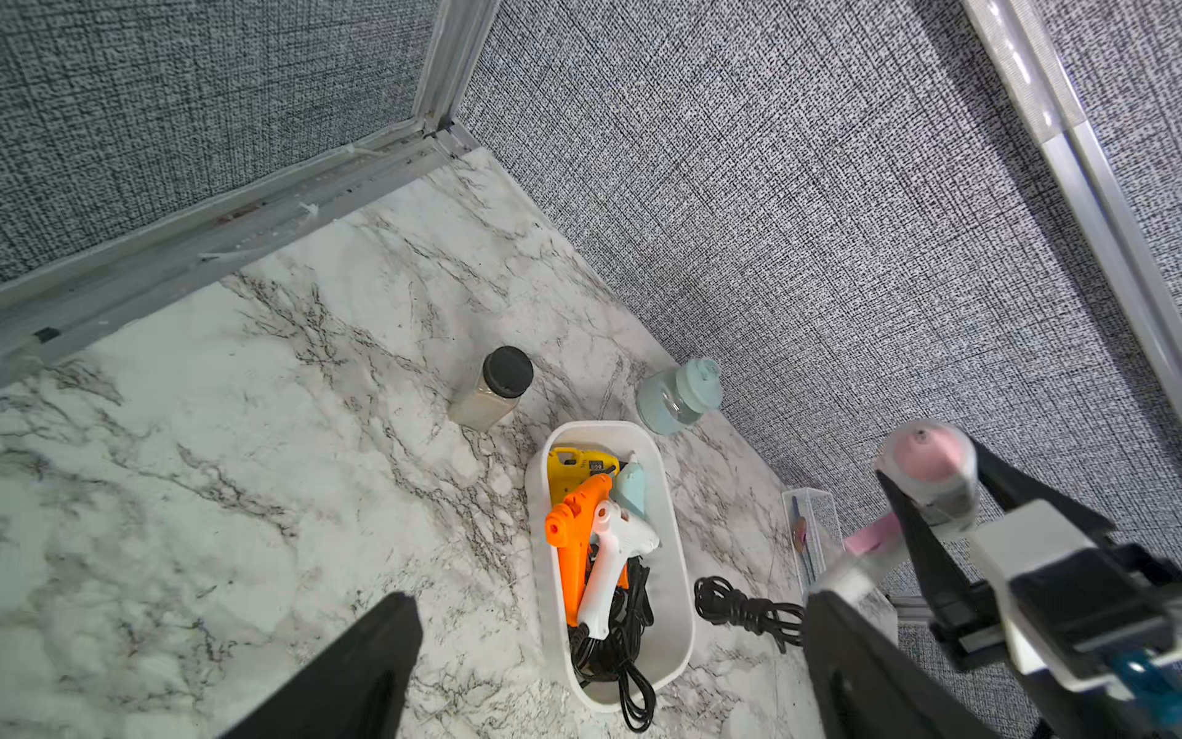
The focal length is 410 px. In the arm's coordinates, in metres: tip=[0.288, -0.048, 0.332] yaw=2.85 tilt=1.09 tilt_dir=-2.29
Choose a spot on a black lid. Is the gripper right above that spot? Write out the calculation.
Black lid: pixel (499, 383)
Where the gripper would land: (350, 606)
Error right in the image ≈ 0.058 m
Error up in the image ≈ 0.158 m
Image right, in the arm's axes = (cos(yaw), sin(yaw)) = (cos(2.85), sin(2.85)) = (-0.958, 0.287)
Image up, in the arm's axes = (-sin(yaw), cos(yaw)) = (-0.287, -0.958)
Move = error right × image right + error up × image up = 0.058 × (-0.958, 0.287) + 0.158 × (-0.287, -0.958) = (-0.101, -0.135) m
Goal = tip + move = (0.288, -0.048) + (-0.101, -0.135) = (0.187, -0.183) m
Length of the move = √((-0.101)² + (-0.135)²) = 0.169 m
Lined up (within 0.02 m)? 0.169 ≥ 0.02, so no
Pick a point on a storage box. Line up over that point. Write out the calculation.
Storage box: pixel (678, 576)
Where the gripper would land: (350, 606)
Error right in the image ≈ 0.308 m
Error up in the image ≈ 0.026 m
Image right, in the arm's axes = (cos(yaw), sin(yaw)) = (cos(2.85), sin(2.85)) = (-0.958, 0.287)
Image up, in the arm's axes = (-sin(yaw), cos(yaw)) = (-0.287, -0.958)
Move = error right × image right + error up × image up = 0.308 × (-0.958, 0.287) + 0.026 × (-0.287, -0.958) = (-0.303, 0.063) m
Goal = tip + move = (0.288, -0.048) + (-0.303, 0.063) = (-0.015, 0.015) m
Length of the move = √((-0.303)² + 0.063²) = 0.309 m
Already lined up (within 0.02 m)? 0.309 ≥ 0.02, so no
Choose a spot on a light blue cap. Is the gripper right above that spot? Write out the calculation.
Light blue cap: pixel (702, 385)
Where the gripper would land: (350, 606)
Error right in the image ≈ 0.321 m
Error up in the image ≈ 0.230 m
Image right, in the arm's axes = (cos(yaw), sin(yaw)) = (cos(2.85), sin(2.85)) = (-0.958, 0.287)
Image up, in the arm's axes = (-sin(yaw), cos(yaw)) = (-0.287, -0.958)
Move = error right × image right + error up × image up = 0.321 × (-0.958, 0.287) + 0.230 × (-0.287, -0.958) = (-0.374, -0.128) m
Goal = tip + move = (0.288, -0.048) + (-0.374, -0.128) = (-0.086, -0.176) m
Length of the move = √((-0.374)² + (-0.128)²) = 0.395 m
Lined up (within 0.02 m)? 0.395 ≥ 0.02, so no
